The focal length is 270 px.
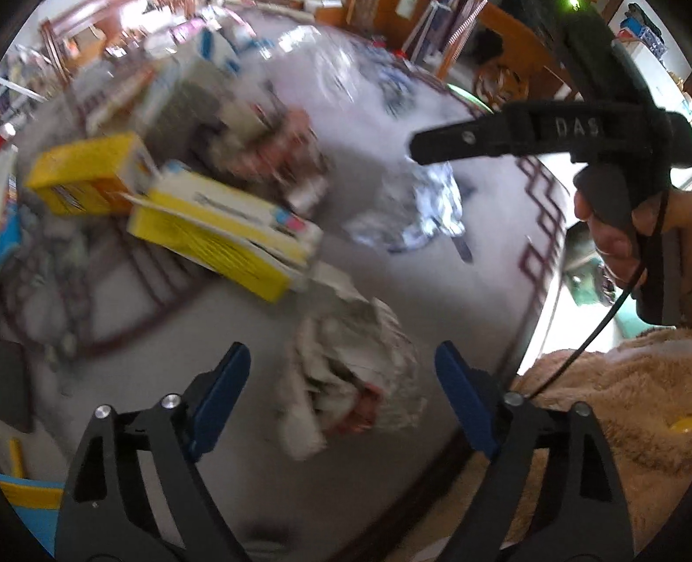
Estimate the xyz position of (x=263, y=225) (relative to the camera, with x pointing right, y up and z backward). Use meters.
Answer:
(-0.045, 0.030, -0.141)

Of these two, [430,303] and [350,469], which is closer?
[350,469]

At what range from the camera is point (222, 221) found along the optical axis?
5.28 inches

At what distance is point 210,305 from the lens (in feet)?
0.492

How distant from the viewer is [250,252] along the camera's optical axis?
13.7 cm

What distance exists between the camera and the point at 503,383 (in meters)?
0.174

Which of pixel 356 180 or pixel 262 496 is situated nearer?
pixel 262 496

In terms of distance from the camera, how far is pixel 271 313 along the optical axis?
15.8 cm

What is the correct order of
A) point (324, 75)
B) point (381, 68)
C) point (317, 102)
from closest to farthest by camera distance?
point (317, 102) → point (324, 75) → point (381, 68)

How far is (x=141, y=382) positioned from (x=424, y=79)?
481mm

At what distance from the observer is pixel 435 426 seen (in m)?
0.154

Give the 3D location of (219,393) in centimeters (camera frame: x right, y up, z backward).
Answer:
(-4.3, -3.8, -7.8)

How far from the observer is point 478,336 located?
0.183m

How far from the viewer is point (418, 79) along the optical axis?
0.307 meters

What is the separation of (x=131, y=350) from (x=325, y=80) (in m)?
0.331

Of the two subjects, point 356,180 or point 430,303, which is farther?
point 356,180

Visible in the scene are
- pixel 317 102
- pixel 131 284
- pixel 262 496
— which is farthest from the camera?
pixel 317 102

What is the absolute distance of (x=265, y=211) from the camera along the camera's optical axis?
143 millimetres

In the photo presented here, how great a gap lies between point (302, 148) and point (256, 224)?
5.1 centimetres

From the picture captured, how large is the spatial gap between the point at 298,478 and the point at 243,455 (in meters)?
0.035

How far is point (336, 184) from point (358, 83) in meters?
0.182

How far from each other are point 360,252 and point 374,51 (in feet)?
1.263

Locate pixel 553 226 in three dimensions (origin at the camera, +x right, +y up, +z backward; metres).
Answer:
(0.257, 0.065, -0.257)
